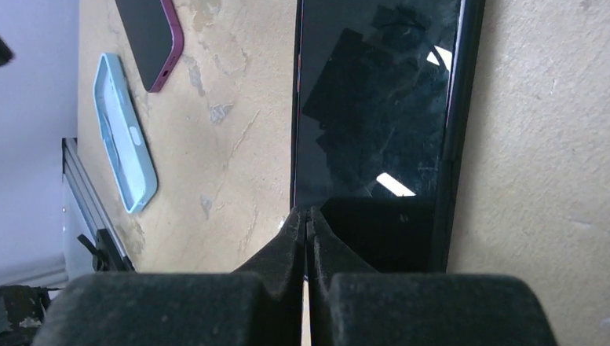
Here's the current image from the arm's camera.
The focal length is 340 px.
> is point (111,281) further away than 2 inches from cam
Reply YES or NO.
NO.
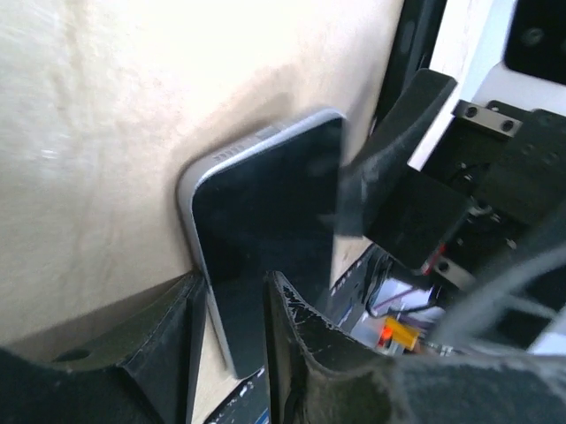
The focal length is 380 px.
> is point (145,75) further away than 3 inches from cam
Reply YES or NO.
YES.
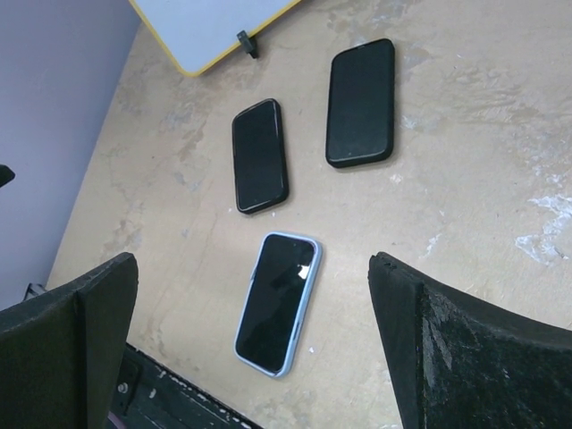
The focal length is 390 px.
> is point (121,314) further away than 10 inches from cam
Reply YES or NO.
NO.
